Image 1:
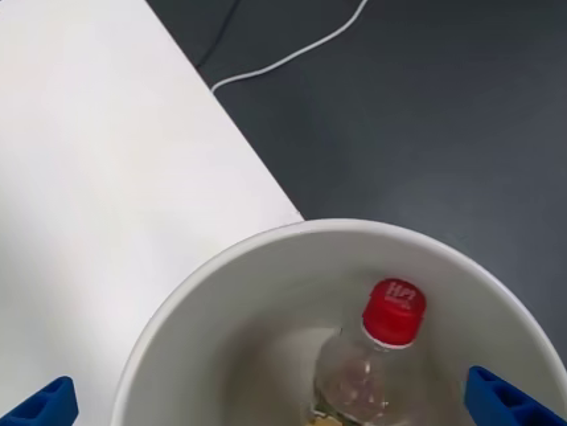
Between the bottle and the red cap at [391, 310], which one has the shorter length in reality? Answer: The red cap.
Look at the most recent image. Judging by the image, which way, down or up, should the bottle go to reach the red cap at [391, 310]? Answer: Up.
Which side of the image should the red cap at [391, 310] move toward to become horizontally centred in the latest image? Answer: Left.
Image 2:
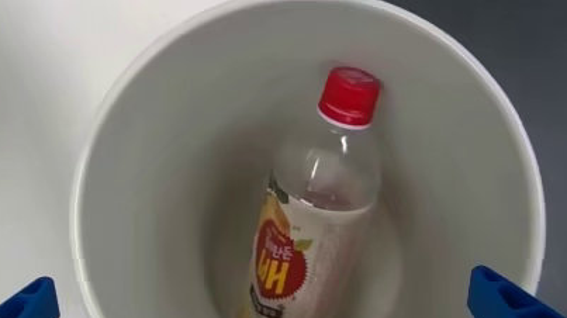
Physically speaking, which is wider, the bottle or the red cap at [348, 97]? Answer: The bottle.
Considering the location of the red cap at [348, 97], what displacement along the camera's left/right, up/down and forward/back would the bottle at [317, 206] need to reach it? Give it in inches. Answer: Right 0.6 inches / up 2.4 inches / back 0.5 inches.
